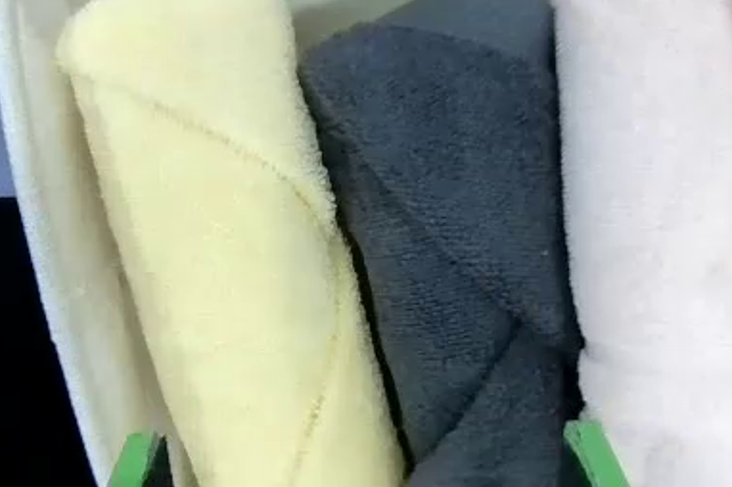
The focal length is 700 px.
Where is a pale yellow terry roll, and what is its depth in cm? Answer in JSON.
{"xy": [179, 60], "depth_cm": 17.8}
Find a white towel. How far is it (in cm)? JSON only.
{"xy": [683, 89], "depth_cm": 15.2}
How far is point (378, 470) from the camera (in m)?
0.217
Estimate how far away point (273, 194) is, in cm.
19.6
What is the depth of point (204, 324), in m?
0.195
